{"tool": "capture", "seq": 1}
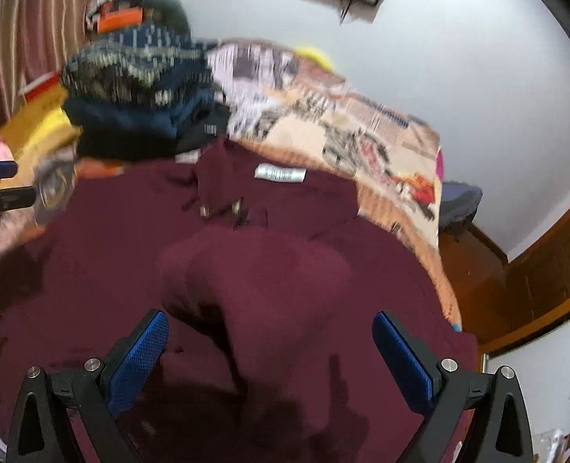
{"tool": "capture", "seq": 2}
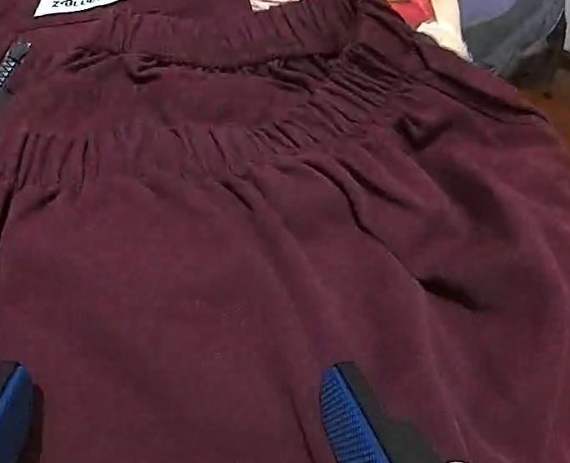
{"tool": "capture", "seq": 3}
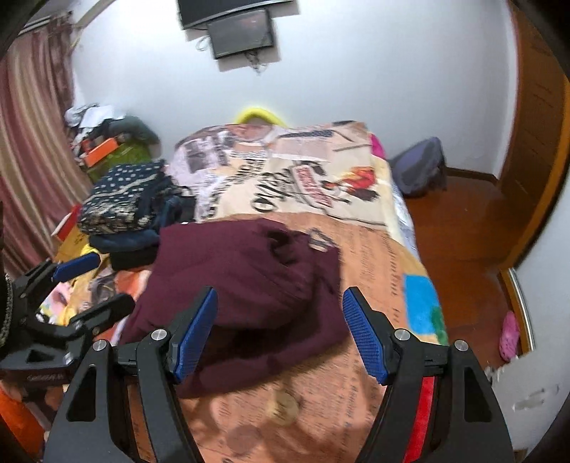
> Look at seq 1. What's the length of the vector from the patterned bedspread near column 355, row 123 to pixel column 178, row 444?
approximately 66.5 cm
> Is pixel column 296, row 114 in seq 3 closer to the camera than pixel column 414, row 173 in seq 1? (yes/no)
no
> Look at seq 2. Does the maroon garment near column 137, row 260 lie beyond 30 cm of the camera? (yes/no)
no
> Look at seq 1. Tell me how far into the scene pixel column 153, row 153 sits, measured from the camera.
approximately 32.3 cm
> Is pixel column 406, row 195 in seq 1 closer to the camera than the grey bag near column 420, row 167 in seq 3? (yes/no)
yes
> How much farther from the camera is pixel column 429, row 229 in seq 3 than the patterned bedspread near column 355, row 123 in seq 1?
48.1 cm
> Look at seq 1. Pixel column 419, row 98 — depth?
approximately 109.2 cm
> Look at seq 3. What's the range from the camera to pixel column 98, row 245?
approximately 40.2 cm
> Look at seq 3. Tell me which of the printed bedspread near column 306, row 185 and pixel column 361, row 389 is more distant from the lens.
the printed bedspread near column 306, row 185
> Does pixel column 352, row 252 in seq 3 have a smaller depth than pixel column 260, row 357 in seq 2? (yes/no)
no
